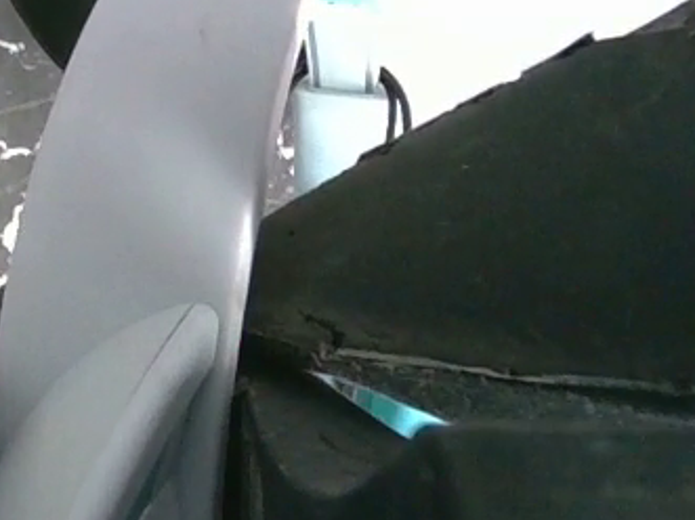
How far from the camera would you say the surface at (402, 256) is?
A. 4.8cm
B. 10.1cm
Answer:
B
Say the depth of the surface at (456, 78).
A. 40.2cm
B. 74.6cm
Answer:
B
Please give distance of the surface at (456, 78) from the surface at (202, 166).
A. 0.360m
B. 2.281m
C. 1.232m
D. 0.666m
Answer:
D
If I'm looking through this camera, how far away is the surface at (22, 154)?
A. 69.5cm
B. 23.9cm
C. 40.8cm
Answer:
C
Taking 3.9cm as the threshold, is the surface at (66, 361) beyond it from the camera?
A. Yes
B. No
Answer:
A
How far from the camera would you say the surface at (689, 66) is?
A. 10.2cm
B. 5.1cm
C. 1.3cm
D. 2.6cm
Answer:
A
